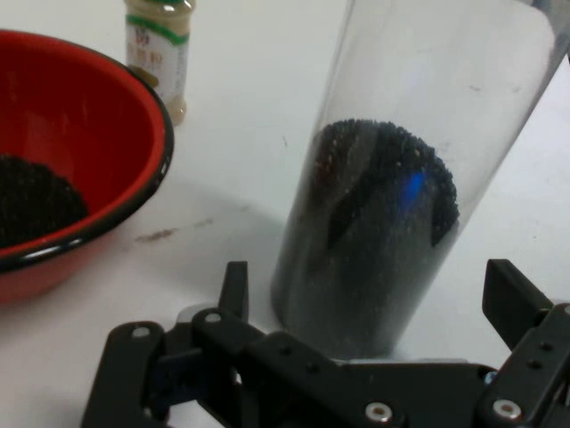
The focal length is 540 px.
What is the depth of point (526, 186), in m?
0.37
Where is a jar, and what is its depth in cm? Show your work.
Pixel: (393, 214)
Edges: (312, 140), (486, 189)
Size in pixels = sqrt((486 - 312)**2 + (189 - 140)**2) = 181 px
Actual size ~ 6.2 cm
Depth = focal length * actual size / size in pixels = 540 * 6.2 / 181 = 18.5 cm
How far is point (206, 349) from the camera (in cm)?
13.2
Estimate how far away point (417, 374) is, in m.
0.11
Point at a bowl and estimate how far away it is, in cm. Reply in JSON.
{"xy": [81, 168], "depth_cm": 27.0}
